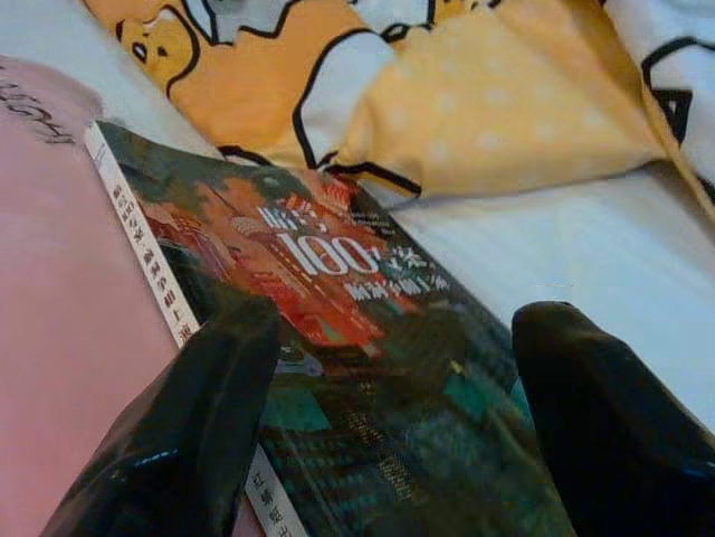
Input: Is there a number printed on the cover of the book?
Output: Yes, the number 100 is printed on it.
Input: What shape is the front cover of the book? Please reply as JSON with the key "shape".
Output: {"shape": "rectangular"}
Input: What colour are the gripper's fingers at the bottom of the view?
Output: The gripper's fingers are black.
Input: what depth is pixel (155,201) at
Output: 16.0 cm
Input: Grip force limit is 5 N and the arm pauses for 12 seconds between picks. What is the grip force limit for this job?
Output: 5 N
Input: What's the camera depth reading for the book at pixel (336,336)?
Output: 14.8 cm
